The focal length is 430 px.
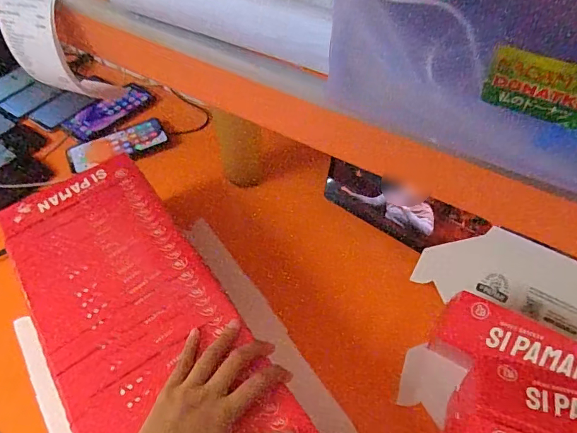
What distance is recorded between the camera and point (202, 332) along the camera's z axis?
17.03 inches

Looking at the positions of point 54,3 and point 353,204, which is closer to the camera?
point 54,3

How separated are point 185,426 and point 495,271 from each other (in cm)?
40.1

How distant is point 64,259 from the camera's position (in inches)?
19.24

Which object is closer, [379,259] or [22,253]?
[22,253]

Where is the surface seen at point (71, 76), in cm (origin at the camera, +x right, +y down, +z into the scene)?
(-23.1, -14.9, 45.8)

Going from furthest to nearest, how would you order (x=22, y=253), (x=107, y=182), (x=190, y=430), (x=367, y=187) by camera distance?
(x=367, y=187) → (x=107, y=182) → (x=22, y=253) → (x=190, y=430)

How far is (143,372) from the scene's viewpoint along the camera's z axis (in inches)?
16.48

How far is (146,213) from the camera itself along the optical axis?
53.0cm

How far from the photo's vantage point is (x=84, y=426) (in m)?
0.392

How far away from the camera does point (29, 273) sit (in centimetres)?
47.7

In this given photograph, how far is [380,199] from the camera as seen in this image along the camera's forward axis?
2.037 feet

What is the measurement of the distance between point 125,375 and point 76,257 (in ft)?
0.508

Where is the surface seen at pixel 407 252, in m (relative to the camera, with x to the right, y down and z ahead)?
(0.166, 0.051, 0.600)

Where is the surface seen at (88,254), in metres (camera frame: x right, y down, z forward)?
(-0.229, 0.043, 0.495)

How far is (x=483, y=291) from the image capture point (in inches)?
21.29

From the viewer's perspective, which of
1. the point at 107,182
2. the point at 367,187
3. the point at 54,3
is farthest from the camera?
the point at 367,187

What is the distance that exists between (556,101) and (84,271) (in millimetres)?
463

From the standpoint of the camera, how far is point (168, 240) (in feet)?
1.657

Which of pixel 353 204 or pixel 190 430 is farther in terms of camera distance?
pixel 353 204

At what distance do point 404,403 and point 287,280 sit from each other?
22.7cm

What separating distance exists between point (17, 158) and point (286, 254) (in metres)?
0.528

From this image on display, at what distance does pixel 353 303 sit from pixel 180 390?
29.6cm
